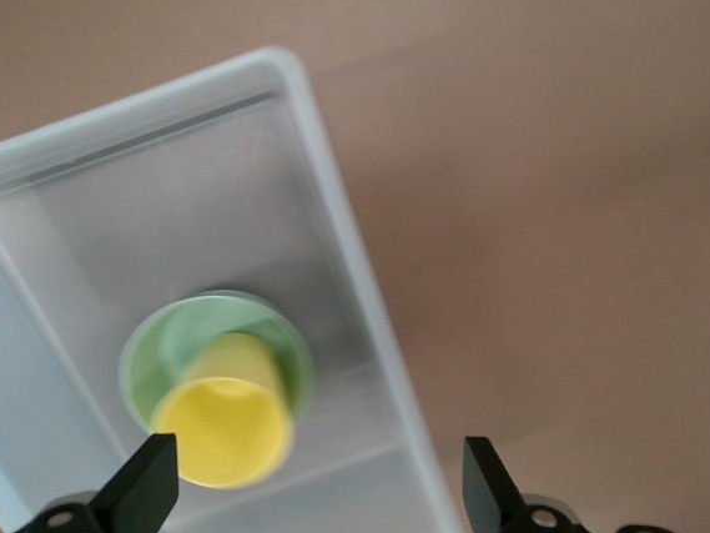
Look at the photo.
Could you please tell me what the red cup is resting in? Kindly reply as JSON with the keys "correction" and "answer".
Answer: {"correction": "The cup is yellow, not red.", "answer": "It is resting in a green bowl."}
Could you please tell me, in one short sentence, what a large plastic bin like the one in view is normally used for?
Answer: It is normally used for storing or carrying things.
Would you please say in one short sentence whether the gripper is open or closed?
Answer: The gripper is open.
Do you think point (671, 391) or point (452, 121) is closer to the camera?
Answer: point (452, 121)
